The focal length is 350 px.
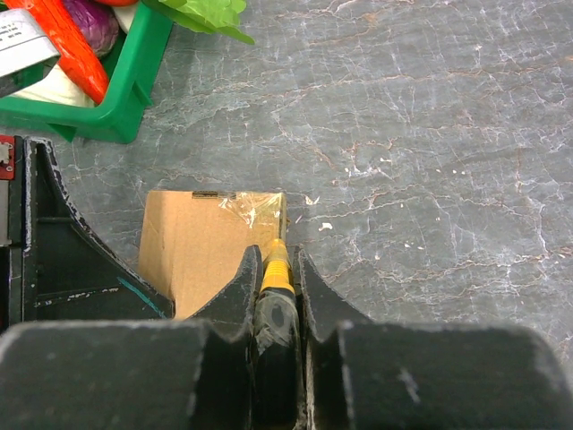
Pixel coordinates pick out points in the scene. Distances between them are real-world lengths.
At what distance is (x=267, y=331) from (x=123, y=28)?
32.4 cm

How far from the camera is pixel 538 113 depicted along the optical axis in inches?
11.99

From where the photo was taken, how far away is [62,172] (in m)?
0.299

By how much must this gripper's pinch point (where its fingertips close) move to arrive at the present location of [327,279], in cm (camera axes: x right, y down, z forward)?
(3.5, 3.0, 11.9)

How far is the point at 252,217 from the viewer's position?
22.9 centimetres

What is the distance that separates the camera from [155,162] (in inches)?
11.81

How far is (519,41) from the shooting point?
327mm

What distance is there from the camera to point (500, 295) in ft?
0.858

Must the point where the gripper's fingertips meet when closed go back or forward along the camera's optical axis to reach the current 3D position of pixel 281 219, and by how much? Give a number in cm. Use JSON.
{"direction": "forward", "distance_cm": 8.0}

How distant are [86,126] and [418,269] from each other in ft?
0.876

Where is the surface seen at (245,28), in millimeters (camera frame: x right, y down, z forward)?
(-38, -182, 338)

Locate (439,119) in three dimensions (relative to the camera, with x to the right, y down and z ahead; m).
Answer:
(0.135, -0.084, 0.305)

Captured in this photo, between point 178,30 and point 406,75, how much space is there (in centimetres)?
22.2

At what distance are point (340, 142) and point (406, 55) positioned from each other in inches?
4.40

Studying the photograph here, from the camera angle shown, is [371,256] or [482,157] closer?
[371,256]

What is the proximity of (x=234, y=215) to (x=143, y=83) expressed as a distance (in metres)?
0.158

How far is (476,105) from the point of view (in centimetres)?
30.8

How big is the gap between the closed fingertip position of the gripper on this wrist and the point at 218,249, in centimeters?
8.4

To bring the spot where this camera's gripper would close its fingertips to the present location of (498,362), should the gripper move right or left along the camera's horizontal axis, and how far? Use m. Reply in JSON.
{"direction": "right", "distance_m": 0.022}

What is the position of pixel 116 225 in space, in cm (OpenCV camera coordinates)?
(-13.7, 0.8, 28.5)

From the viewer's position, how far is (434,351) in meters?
0.033

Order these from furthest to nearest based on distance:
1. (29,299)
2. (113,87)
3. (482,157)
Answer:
1. (482,157)
2. (113,87)
3. (29,299)

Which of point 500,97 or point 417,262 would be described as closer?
point 417,262

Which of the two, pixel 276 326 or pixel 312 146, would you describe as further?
pixel 312 146

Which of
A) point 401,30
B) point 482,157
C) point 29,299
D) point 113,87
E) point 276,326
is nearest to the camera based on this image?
point 276,326

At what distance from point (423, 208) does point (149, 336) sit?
0.279m

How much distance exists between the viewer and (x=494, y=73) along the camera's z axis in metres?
0.317
